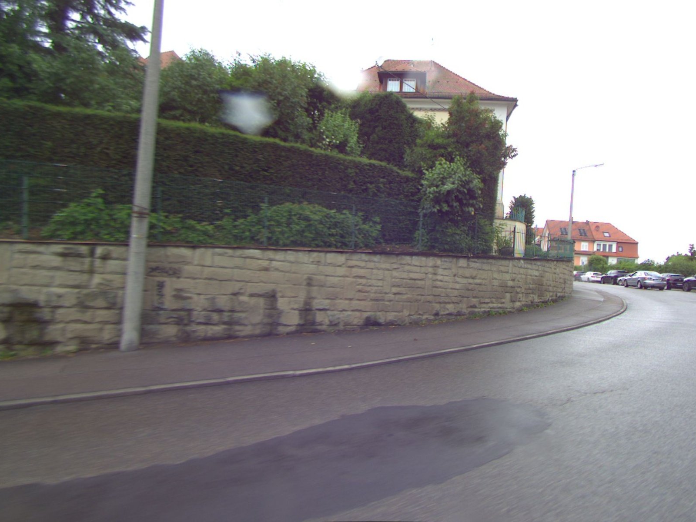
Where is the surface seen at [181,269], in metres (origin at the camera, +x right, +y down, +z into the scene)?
(-3.14, 0.16, 8.34)

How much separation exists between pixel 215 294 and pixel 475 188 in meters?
7.32

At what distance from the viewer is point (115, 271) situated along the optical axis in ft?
25.9

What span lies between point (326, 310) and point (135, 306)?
3.81 m

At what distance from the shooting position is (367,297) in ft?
34.0

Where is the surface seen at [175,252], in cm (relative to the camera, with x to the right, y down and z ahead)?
(-322, -15, 827)

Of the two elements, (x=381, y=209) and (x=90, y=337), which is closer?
(x=90, y=337)

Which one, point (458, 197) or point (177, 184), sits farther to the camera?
point (458, 197)

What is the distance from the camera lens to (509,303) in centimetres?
1428

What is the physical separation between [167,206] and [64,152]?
1886mm

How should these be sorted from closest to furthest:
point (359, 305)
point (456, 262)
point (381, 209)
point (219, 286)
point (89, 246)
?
point (89, 246), point (219, 286), point (359, 305), point (381, 209), point (456, 262)

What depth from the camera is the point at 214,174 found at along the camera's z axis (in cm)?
917

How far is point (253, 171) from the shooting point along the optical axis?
9.58 m

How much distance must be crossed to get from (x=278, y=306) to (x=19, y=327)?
168 inches

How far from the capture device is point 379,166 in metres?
11.5

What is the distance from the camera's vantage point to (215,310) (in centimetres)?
859

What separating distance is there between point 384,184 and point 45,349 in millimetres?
8023

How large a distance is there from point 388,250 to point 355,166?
7.32 feet

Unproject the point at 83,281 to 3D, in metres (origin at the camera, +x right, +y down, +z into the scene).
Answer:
(-4.53, 0.34, 7.70)

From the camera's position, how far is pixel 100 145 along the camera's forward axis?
841 cm

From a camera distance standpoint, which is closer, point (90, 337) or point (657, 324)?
point (90, 337)

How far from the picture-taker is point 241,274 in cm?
883

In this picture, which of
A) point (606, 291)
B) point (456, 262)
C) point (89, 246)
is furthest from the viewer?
point (606, 291)
